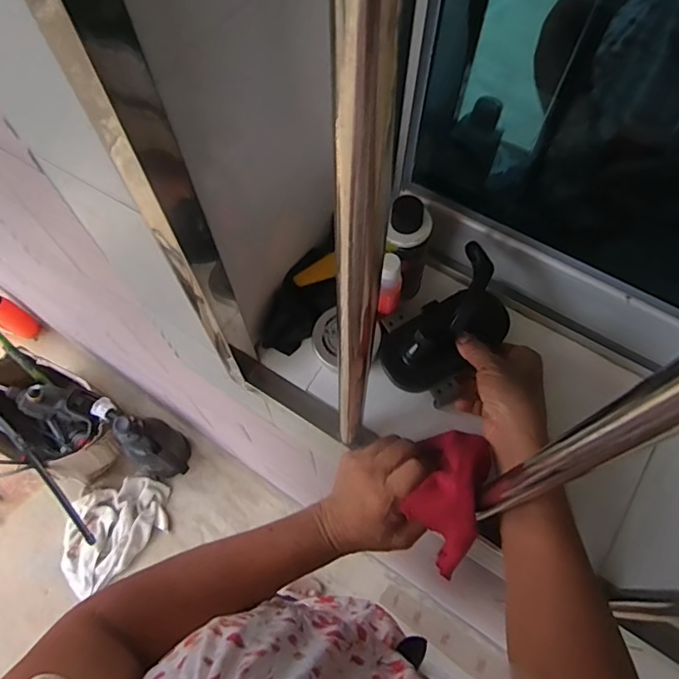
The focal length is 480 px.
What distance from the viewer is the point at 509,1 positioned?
1.86m

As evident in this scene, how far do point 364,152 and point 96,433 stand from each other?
1250 millimetres

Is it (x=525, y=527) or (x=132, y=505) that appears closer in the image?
(x=525, y=527)

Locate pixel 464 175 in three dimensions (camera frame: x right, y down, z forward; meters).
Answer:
(0.140, -0.184, 0.537)

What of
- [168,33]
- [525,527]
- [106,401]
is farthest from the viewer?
[106,401]

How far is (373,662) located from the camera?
375mm

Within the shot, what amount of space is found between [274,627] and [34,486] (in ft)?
4.25

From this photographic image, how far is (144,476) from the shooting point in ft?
4.28

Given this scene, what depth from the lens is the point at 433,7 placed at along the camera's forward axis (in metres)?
0.32

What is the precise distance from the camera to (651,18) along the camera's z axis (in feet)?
1.95

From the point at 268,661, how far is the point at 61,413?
1143 mm

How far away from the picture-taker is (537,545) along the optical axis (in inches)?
13.41

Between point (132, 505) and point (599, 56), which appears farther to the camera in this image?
point (132, 505)

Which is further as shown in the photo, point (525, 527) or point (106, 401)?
point (106, 401)

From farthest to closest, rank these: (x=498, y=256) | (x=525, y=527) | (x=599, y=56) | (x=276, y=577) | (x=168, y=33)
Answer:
(x=599, y=56) > (x=498, y=256) > (x=276, y=577) > (x=525, y=527) > (x=168, y=33)

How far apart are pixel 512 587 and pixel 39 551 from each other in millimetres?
1281

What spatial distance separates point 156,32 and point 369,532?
35.8cm

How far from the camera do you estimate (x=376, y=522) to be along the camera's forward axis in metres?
0.38

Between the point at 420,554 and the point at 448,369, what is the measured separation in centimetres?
91.6

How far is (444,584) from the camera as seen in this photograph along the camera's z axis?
45.29 inches

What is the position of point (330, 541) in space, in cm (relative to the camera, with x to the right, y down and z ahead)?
(-0.7, 17.0, 40.4)

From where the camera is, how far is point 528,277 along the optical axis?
0.46 metres

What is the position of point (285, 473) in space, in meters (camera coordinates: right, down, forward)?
(-0.127, 0.319, 1.137)
